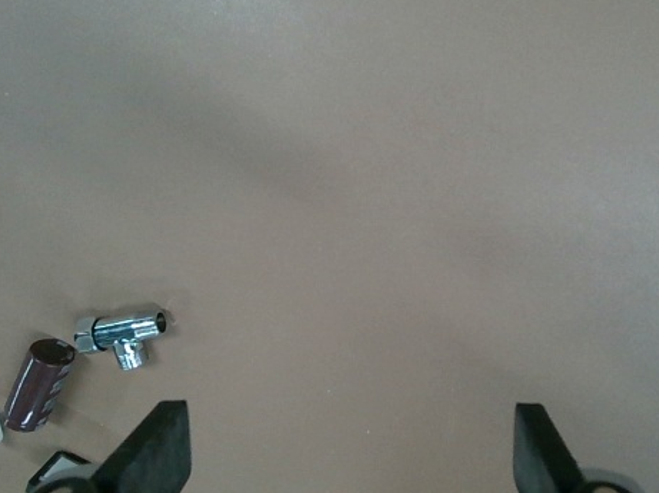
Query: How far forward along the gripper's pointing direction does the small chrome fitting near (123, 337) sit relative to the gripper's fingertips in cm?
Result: 21.2 cm.
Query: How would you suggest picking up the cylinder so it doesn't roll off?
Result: Grip it across its sides
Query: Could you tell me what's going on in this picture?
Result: A shiny T-shaped metal fitting and a dark brown cylinder lie on a plain greyish-beige surface, with two black gripper fingers at the bottom edge.
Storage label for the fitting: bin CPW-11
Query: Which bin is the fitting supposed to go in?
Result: Bin CPW-11
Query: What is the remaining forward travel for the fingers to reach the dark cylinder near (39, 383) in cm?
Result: 21.3 cm.
